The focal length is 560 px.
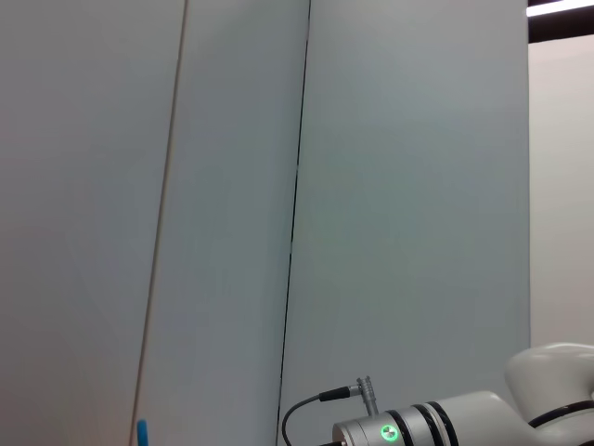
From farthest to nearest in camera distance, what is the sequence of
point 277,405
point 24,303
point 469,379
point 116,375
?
point 277,405, point 469,379, point 116,375, point 24,303

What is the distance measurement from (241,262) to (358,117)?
36.1 centimetres

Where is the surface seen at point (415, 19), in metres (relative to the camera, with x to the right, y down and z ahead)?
(0.220, -0.363, 1.007)

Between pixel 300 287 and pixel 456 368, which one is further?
pixel 300 287

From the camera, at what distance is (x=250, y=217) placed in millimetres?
858

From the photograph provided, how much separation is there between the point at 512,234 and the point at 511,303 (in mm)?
105

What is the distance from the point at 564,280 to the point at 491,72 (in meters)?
1.845

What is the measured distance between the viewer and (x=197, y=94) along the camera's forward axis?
0.731m

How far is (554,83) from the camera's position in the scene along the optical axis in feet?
8.863

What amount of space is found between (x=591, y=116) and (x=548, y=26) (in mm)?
1019

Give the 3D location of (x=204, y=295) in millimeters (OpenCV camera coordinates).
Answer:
(-113, 93, 738)

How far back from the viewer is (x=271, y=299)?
0.926 metres

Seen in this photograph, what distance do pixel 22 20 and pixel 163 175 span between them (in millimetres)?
225

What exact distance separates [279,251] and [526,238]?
388mm

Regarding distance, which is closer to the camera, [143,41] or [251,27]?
[143,41]

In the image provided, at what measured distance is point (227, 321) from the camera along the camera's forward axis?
79.4cm

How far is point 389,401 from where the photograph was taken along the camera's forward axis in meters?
0.883

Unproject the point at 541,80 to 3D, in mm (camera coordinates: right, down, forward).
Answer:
(1198, -693, 2731)

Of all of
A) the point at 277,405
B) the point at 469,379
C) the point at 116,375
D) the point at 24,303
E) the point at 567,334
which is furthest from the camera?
the point at 567,334

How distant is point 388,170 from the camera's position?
0.965 metres

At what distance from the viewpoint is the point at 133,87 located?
61.8 cm

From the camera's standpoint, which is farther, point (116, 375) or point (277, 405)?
point (277, 405)

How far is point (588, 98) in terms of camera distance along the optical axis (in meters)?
2.618
